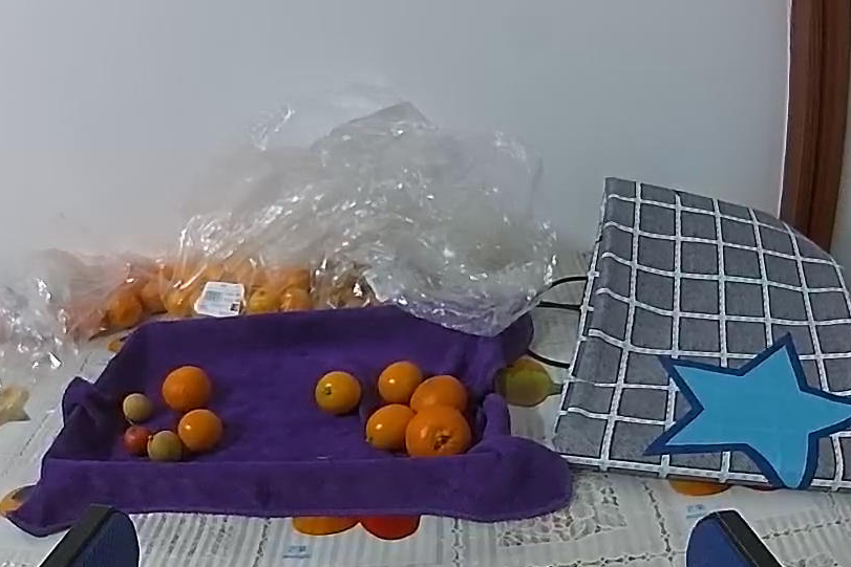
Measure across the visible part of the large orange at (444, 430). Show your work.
Actual span ~ 4.1 cm
Endpoints: (407, 430), (471, 430)
Apparent span = 471 - 407 = 64 px
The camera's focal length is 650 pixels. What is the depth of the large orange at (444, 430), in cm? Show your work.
Distance from the camera = focal length * actual span / apparent span = 650 * 4.1 / 64 = 41.6 cm
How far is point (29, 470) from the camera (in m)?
0.461
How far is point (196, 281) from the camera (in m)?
0.672
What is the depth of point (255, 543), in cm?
39.0
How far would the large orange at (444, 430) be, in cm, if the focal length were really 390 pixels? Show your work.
Distance from the camera = focal length * actual span / apparent span = 390 * 4.1 / 64 = 25.0 cm
